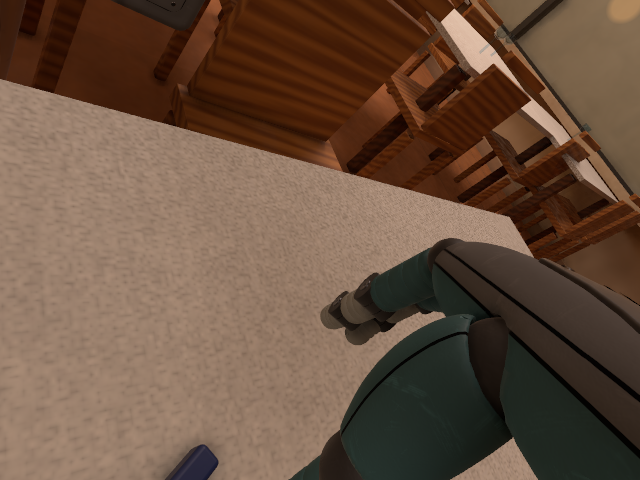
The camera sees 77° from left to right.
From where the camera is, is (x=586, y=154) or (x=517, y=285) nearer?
(x=517, y=285)

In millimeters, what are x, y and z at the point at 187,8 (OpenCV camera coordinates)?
(-112, -195, 341)

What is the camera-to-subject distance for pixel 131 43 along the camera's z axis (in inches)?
61.24

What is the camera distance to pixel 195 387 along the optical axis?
0.224 m

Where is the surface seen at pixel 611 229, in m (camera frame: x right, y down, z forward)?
(2.200, -0.079, 3.049)

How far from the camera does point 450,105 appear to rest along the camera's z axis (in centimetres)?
166.4

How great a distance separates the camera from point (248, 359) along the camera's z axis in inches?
10.08

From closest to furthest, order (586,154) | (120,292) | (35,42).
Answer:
(120,292) → (35,42) → (586,154)

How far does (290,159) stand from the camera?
16.10 inches

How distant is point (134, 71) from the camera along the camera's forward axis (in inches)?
58.45

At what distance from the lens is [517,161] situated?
111.71 inches

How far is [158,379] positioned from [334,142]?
2.135 meters

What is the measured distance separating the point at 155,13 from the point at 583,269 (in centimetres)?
428.6

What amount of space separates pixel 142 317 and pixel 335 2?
0.713m

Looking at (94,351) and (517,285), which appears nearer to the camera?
(517,285)

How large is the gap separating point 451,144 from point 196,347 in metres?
1.910

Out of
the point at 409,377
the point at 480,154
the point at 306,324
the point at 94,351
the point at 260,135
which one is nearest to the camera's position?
the point at 409,377

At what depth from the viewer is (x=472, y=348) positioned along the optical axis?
74mm

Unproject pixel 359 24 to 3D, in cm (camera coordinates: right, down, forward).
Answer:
(7.8, -42.6, 79.9)

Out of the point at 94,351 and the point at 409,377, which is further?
the point at 94,351

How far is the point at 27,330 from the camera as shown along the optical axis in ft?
0.613

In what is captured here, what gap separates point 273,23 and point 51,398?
724 mm

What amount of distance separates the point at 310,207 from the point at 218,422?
0.217 metres
